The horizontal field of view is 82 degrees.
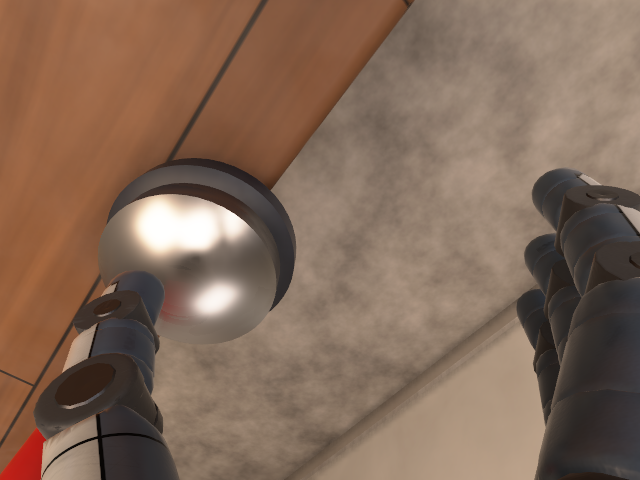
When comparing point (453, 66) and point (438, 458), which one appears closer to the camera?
point (453, 66)

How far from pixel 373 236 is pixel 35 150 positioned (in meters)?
1.016

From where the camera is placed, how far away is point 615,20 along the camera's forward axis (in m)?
0.874

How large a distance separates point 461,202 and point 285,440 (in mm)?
1264

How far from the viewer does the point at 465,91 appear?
37.55 inches

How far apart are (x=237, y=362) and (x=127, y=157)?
1351 mm

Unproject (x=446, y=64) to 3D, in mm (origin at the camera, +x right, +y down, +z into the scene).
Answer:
(317, -440, 926)

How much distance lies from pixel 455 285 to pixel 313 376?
0.646 m

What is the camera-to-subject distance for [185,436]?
163.2cm

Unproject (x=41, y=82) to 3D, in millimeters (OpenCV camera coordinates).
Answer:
(-129, -73, 171)

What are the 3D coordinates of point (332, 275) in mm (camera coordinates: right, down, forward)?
(41, 118, 1224)

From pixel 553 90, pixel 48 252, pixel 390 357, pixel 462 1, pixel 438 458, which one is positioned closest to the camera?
pixel 48 252

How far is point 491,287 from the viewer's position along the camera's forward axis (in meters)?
1.229

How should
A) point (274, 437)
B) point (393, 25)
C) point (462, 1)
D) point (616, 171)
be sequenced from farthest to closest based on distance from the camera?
1. point (274, 437)
2. point (616, 171)
3. point (462, 1)
4. point (393, 25)

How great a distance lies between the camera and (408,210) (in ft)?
3.642

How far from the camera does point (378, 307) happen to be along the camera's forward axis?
4.198 feet

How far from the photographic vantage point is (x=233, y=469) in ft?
5.697

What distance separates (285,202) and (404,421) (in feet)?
3.053

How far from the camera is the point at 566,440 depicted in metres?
0.043

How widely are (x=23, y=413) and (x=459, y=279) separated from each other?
116.1cm

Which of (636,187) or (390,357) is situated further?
(390,357)

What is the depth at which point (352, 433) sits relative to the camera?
1.547m

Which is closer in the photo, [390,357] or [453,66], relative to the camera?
[453,66]
